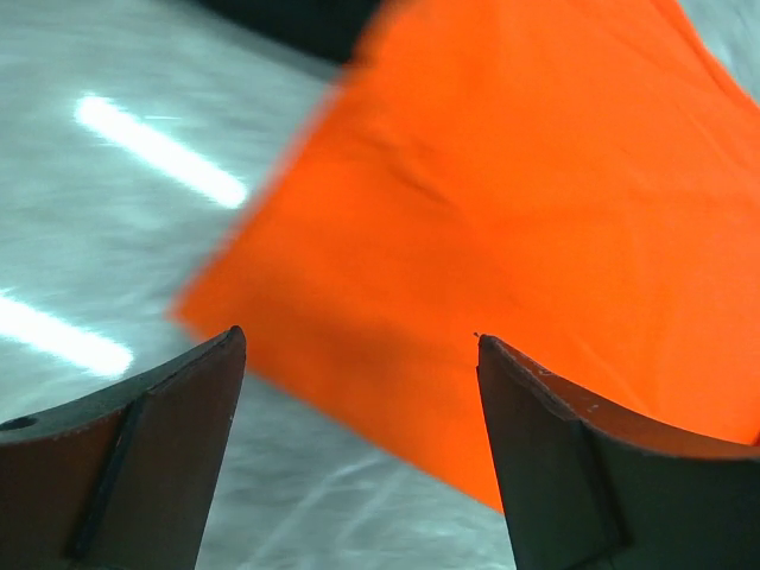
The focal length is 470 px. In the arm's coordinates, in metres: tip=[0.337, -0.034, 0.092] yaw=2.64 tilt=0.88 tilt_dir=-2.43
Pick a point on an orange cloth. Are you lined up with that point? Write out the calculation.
Orange cloth: pixel (529, 172)
Going straight down, the gripper lands at: (301, 312)
Gap right in the image ~ 0.125 m
Gap up in the image ~ 0.074 m
Image right, in the arm's axes = (cos(yaw), sin(yaw)) = (cos(2.64), sin(2.64)) = (-0.877, 0.481)
Image up, in the arm's axes = (-sin(yaw), cos(yaw)) = (-0.481, -0.877)
Move = gap right * image right + gap up * image up = 0.125 * (-0.877, 0.481) + 0.074 * (-0.481, -0.877) = (-0.145, -0.005) m
Goal = tip + move = (0.337, -0.034) + (-0.145, -0.005) = (0.192, -0.039) m
Length of the move = sqrt((-0.145)**2 + (-0.005)**2) = 0.145 m
Lined up (within 0.02 m)? 0.145 >= 0.02, so no
